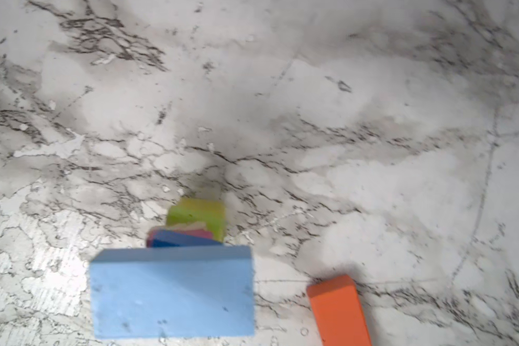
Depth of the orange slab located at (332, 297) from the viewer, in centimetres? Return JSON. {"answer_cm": 22.1}
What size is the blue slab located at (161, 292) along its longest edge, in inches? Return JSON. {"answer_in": 2.3}
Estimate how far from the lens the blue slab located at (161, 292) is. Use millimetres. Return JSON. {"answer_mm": 129}
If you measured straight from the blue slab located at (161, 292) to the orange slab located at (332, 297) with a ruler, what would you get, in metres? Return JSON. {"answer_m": 0.133}
